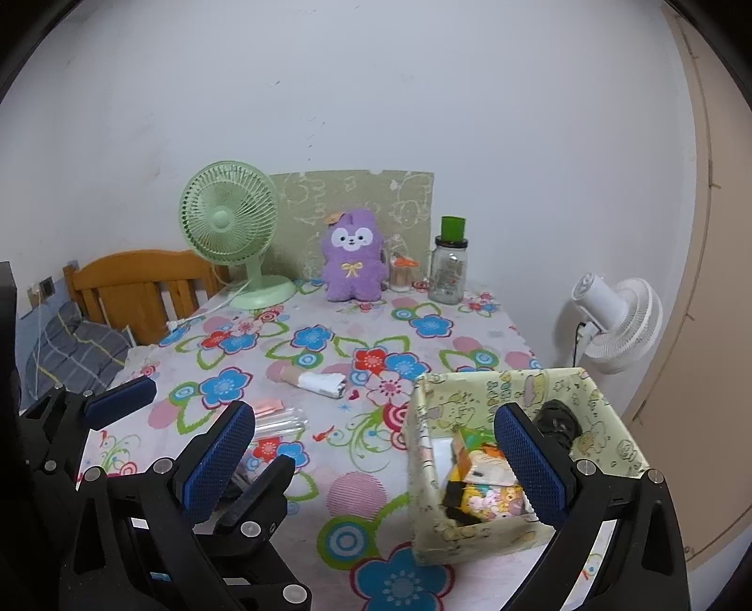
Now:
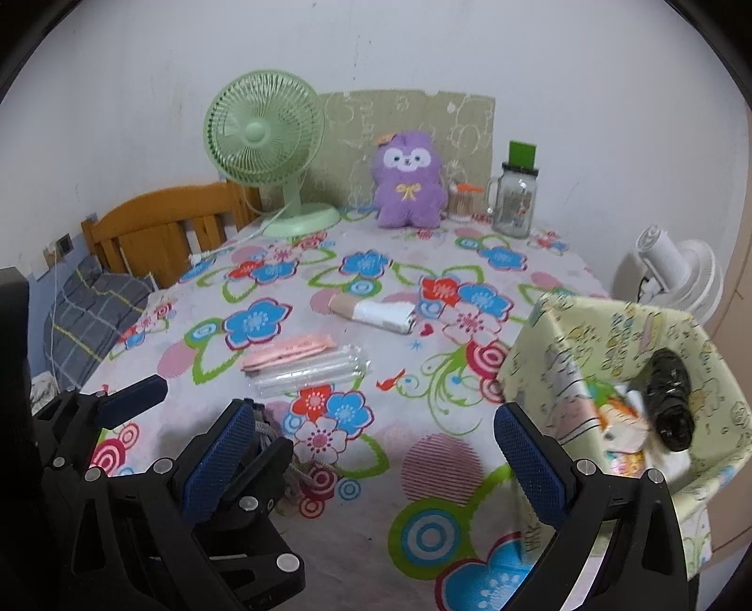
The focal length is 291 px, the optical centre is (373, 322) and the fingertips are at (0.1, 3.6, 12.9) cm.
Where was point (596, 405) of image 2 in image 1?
[467, 450]
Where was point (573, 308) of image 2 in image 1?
[446, 382]
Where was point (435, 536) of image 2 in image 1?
[349, 540]
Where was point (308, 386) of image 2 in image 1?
[263, 438]
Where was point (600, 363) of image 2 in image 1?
[485, 417]
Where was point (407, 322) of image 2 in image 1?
[337, 390]
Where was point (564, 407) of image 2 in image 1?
[417, 453]
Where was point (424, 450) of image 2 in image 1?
[344, 482]
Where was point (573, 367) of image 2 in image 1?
[423, 427]
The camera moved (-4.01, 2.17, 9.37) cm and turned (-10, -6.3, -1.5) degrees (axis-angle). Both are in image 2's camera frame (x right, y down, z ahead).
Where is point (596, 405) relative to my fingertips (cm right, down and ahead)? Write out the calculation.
In image 1: (467, 450)
Lens distortion: too large to triangulate
Depth ~ 14.5 cm
Right of the camera ~ 14.8 cm
Down from the camera ~ 5.5 cm
Offset = (right, down, depth) - fingertips = (14.8, 5.5, 14.5) - (0.1, 3.6, 12.9) = (14.7, 1.9, 1.6) cm
If I closed now, would that point be between the fingertips? no
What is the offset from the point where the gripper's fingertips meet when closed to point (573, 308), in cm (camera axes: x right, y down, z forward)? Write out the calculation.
In image 1: (446, 382)
Lens distortion: too large to triangulate
Depth ~ 16.5 cm
Right of the camera ~ 13.7 cm
Down from the camera ~ -0.9 cm
Offset = (right, down, depth) - fingertips = (13.7, -0.9, 16.5) - (0.1, 3.6, 12.9) = (13.6, -4.5, 3.6) cm
If I closed now, would that point be between the fingertips? no
